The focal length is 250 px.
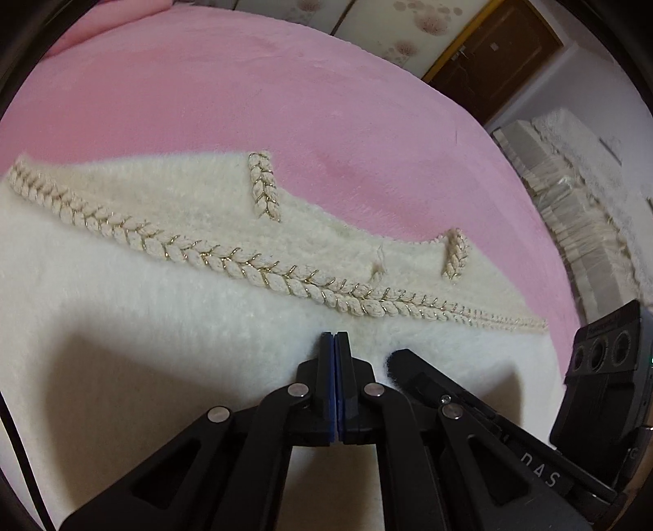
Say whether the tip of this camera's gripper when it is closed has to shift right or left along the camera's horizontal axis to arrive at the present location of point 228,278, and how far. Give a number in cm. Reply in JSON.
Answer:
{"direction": "left", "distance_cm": 4.3}

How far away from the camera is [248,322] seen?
0.106m

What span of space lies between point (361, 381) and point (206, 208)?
0.350 feet

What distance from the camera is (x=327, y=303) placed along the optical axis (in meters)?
0.123

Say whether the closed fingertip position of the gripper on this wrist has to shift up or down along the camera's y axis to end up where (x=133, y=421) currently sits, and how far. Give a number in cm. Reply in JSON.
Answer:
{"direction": "down", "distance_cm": 2.7}

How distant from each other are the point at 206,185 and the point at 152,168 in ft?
0.120

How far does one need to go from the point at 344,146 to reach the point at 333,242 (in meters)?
0.122

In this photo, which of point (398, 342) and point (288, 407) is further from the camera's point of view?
point (398, 342)

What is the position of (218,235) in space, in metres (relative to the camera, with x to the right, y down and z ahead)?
(-0.051, -0.020, 0.112)

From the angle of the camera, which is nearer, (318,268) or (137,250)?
(137,250)

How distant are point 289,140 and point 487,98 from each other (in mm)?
2833

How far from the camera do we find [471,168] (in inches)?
15.08

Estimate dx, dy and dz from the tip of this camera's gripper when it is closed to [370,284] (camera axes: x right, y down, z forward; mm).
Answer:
(25, -30, 4)

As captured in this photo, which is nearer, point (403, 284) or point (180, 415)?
point (180, 415)

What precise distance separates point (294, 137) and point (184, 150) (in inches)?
3.54

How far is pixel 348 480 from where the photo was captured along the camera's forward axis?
92 millimetres

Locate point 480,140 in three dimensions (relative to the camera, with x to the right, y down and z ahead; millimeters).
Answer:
(527, -456, 643)

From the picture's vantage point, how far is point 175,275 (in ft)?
0.322

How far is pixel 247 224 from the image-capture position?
121 mm

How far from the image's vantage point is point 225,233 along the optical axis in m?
0.114

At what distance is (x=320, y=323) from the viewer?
11.9 cm

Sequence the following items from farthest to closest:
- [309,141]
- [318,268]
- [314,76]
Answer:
[314,76], [309,141], [318,268]

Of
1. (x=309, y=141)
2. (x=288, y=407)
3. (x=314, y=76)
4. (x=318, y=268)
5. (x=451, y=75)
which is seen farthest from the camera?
(x=451, y=75)

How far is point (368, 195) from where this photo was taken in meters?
0.183

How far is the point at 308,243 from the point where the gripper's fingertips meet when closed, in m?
0.052

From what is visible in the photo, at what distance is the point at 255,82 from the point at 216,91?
6.1cm

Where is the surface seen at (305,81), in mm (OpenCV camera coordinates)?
(-25, -258, 264)
